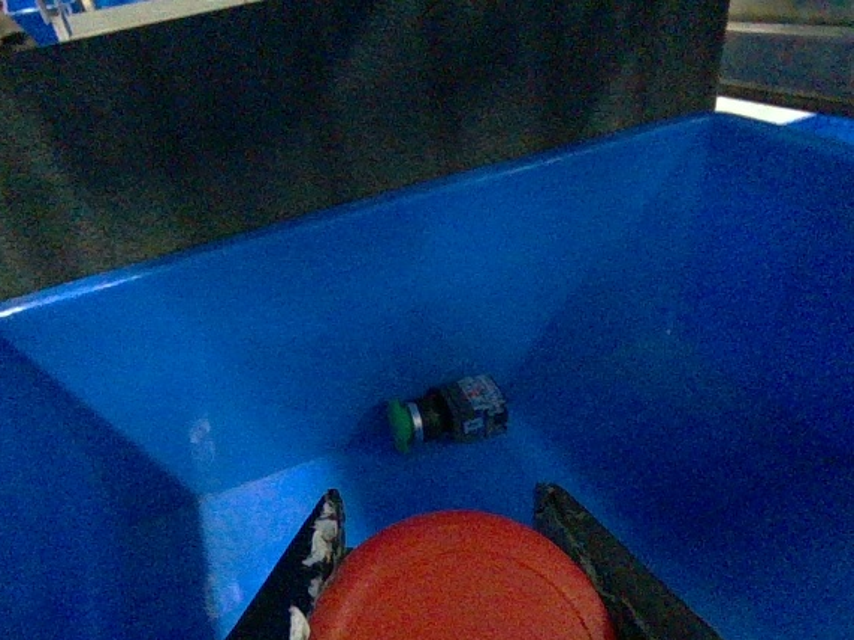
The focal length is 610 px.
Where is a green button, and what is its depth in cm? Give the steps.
Pixel: (446, 414)
Edges: (392, 428), (504, 400)
Size in pixels = sqrt((504 - 392)^2 + (428 - 400)^2) = 115 px
Physical size: about 7.4 cm
Distance = focal length * physical size / size in pixels = 610 * 7.4 / 115 = 39.3 cm
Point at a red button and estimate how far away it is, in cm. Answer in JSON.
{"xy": [464, 622], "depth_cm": 6.9}
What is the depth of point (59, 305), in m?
0.29
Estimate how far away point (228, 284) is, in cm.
31.7
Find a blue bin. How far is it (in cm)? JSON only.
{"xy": [121, 374], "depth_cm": 32.3}
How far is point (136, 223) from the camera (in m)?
0.30
